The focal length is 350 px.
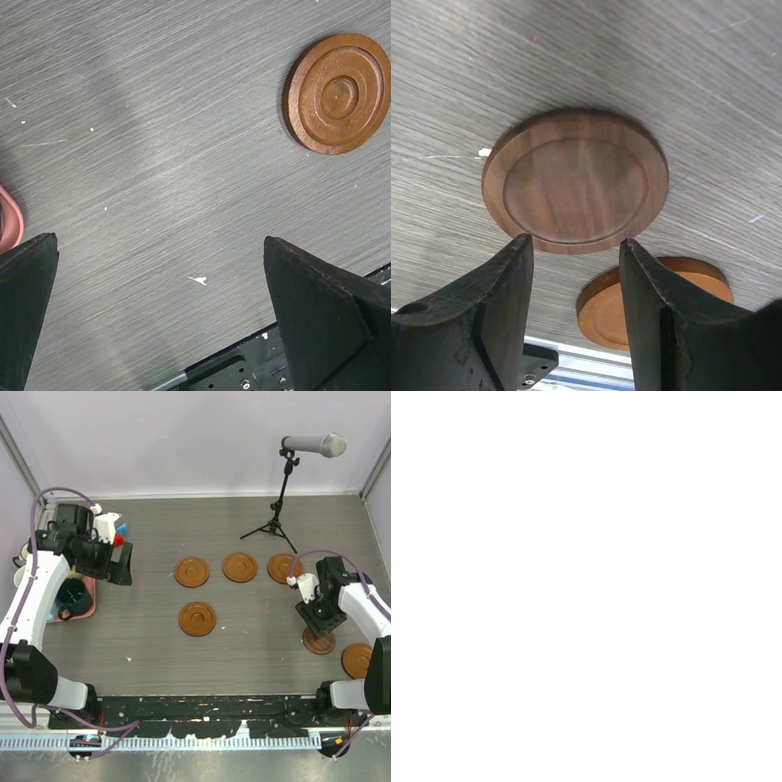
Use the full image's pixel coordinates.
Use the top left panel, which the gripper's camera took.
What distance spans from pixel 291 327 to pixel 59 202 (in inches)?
9.74

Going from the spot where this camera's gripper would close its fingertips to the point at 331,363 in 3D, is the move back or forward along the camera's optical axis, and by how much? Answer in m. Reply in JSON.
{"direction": "back", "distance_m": 0.057}

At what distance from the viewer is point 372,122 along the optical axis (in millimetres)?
357

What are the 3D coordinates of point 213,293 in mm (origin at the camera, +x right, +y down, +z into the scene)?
(18, 106, 384)

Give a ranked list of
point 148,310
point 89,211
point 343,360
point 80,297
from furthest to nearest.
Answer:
point 148,310 → point 80,297 → point 89,211 → point 343,360

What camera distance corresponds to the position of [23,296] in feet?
0.356

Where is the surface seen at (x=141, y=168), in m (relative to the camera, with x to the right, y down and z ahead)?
(-0.049, -0.025, 0.320)

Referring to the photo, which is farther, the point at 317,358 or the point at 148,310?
the point at 148,310

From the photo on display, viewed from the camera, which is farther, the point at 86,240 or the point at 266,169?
the point at 266,169

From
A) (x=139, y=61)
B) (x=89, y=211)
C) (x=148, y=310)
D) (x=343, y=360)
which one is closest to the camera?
(x=343, y=360)

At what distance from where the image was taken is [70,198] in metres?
0.310

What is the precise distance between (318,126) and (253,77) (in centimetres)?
7.8

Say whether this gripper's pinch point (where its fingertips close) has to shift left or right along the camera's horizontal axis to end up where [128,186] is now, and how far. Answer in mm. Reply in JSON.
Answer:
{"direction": "left", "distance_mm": 47}

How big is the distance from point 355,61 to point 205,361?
0.352 meters

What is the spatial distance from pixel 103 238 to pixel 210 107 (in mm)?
157

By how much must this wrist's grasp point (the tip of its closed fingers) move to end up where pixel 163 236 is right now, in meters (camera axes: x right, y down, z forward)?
(-0.017, 0.021, 0.198)

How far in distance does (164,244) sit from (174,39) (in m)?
0.189

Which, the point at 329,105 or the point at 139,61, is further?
the point at 329,105

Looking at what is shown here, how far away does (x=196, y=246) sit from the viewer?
14.19 inches

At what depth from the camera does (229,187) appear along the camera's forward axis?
1.147 ft

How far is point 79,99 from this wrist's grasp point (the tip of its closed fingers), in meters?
0.189

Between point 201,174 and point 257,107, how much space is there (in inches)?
3.19

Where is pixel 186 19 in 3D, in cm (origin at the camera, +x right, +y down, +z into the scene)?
(-0.8, -14.6, 29.1)

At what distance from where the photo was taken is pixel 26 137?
28.4 cm

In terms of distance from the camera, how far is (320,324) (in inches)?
3.84

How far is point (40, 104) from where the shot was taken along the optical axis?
0.279 meters

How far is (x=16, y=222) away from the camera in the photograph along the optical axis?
11.74 inches
